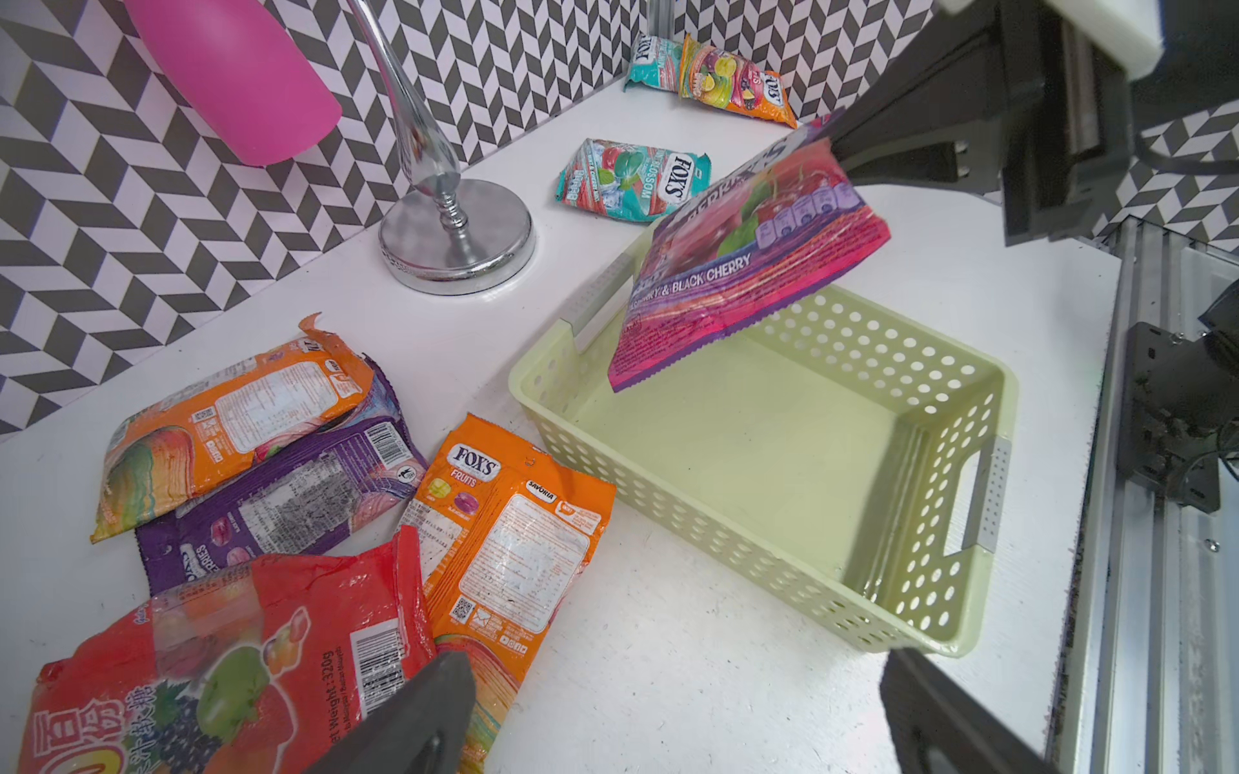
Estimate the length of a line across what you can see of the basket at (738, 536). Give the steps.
Actual size: about 20.6 cm
Opposite edges: (719, 560), (844, 289)
Apparent size = sqrt((844 - 719)^2 + (560 - 289)^2) = 298 px
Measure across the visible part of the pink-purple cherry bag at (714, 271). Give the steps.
Actual size: about 12.7 cm
Opposite edges: (621, 334), (850, 181)
Apparent size = sqrt((850 - 621)^2 + (334 - 181)^2) = 275 px
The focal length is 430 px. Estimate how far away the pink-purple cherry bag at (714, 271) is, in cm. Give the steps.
Distance = focal length * actual size / apparent size = 430 * 12.7 / 275 = 19.9 cm
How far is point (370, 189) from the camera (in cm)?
45.3
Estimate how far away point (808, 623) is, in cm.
28.4
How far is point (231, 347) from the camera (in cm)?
37.7
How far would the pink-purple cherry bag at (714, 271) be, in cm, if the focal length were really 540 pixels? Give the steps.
Distance = focal length * actual size / apparent size = 540 * 12.7 / 275 = 24.9 cm
